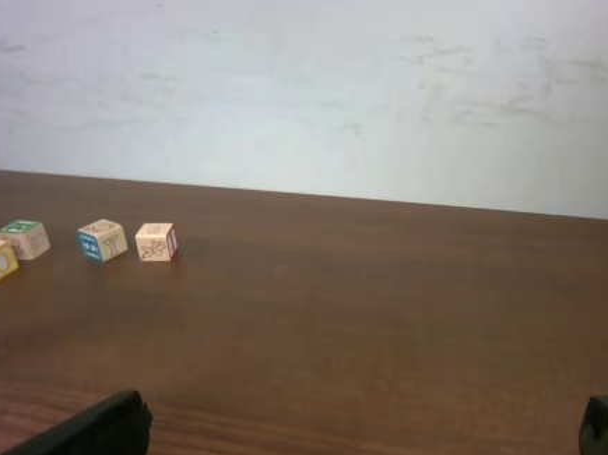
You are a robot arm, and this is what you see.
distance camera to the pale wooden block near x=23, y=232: 451 mm
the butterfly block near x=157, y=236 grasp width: 38 mm
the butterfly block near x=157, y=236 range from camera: 456 mm
